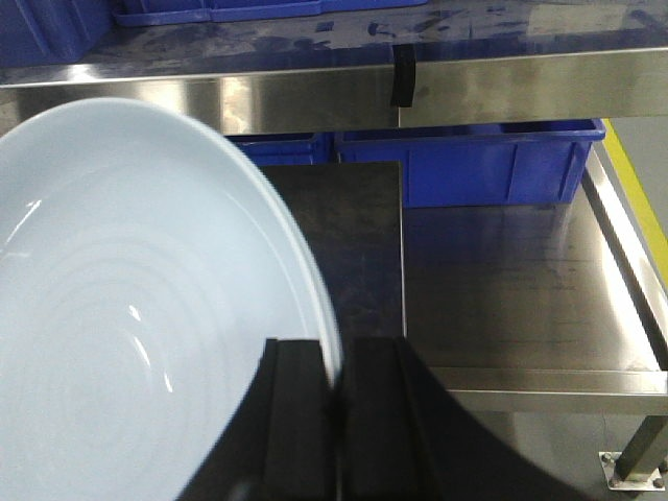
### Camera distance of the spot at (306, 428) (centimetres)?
I'd estimate 8.7 cm.

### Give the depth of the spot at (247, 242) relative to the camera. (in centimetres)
Roughly 15.7 cm from the viewpoint.

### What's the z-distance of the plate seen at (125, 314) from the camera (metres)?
It's about 0.193 m away.

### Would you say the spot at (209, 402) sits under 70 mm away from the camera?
no

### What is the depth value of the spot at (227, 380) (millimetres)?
The camera is 166 mm from the spot at (227, 380).

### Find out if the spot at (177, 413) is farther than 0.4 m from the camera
no

